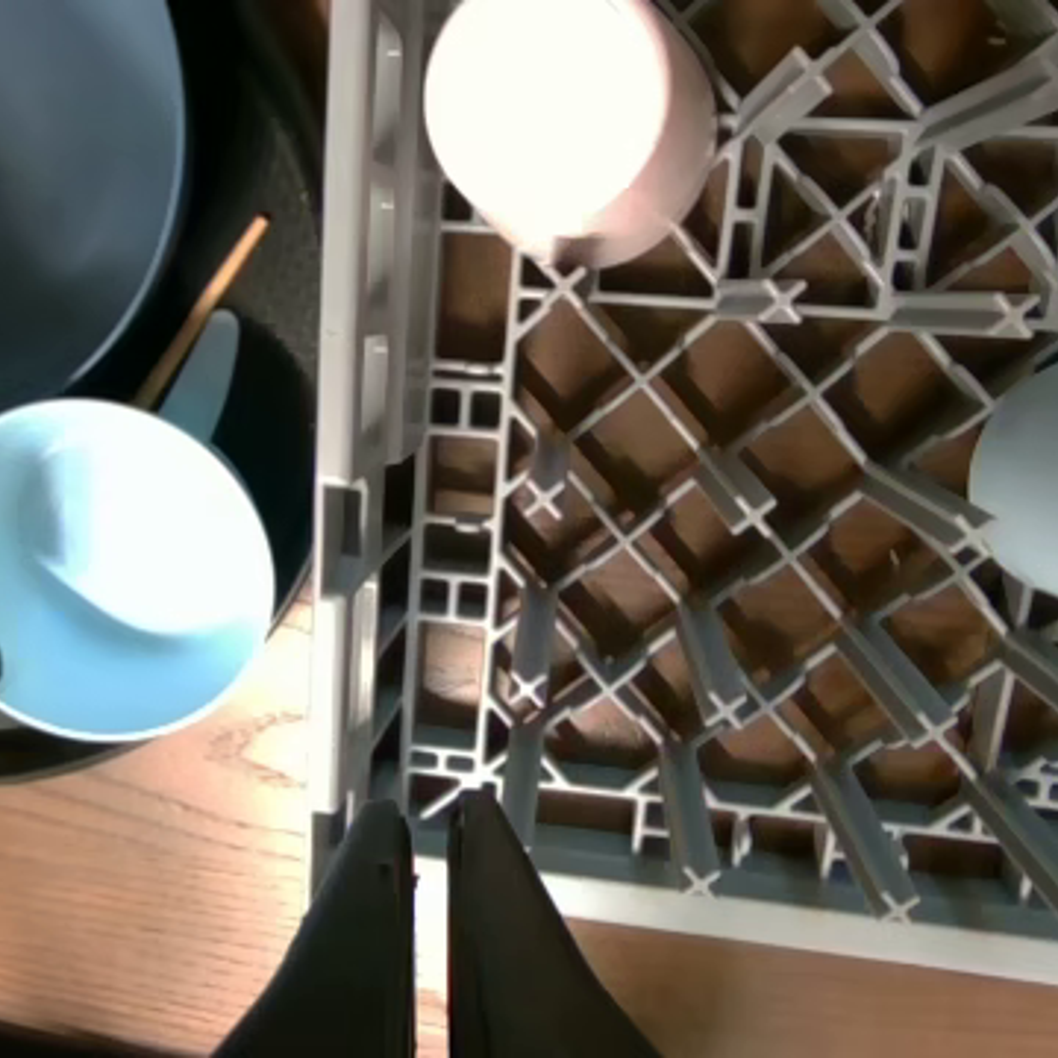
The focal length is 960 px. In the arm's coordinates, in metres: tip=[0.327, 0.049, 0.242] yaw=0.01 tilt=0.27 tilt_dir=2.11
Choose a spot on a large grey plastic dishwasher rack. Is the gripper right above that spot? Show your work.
Large grey plastic dishwasher rack: at (680, 627)
Going straight down, the gripper lands at: (532, 491)
Gap right in the picture ≈ 0.051 m
Gap up in the picture ≈ -0.041 m
Picture right, in the arm's axes = (cos(yaw), sin(yaw)) = (cos(0.01), sin(0.01)) = (1.000, 0.010)
Picture up, in the arm's axes = (-sin(yaw), cos(yaw)) = (-0.010, 1.000)
Move = gap right × picture right + gap up × picture up = 0.051 × (1.000, 0.010) + (-0.041) × (-0.010, 1.000) = (0.051, -0.040) m
Target = tip + move = (0.327, 0.049) + (0.051, -0.040) = (0.378, 0.009) m
Distance to move = √(0.051² + (-0.040)²) = 0.065 m
Lined up (within 0.02 m)? 0.065 ≥ 0.02, so no
